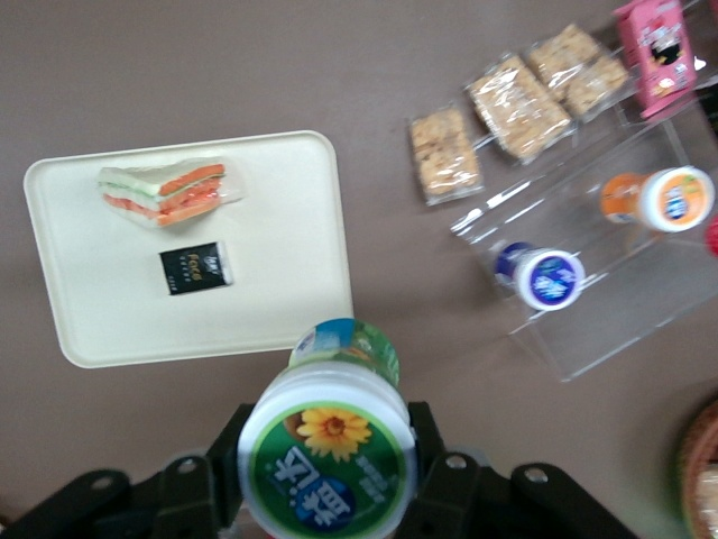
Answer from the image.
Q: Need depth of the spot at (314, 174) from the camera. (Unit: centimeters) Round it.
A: 53
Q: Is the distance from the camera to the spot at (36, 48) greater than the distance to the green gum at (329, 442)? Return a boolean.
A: True
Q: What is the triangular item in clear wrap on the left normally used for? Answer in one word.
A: Eating
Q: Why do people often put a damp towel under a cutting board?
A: To stop it slipping
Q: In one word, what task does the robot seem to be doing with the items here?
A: Sorting
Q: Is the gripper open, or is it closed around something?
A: Closed around a container
